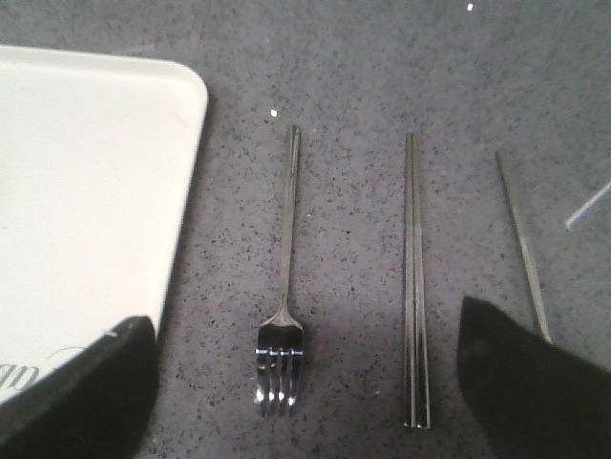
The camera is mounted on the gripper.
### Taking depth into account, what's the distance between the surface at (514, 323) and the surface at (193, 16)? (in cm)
About 34.8 centimeters

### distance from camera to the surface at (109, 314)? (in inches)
About 10.2 inches

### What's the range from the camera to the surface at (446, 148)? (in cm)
About 32.6 centimeters

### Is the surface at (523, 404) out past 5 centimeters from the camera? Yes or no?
Yes

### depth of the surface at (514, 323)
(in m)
About 0.103 meters

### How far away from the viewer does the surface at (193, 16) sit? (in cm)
About 37.0 centimeters

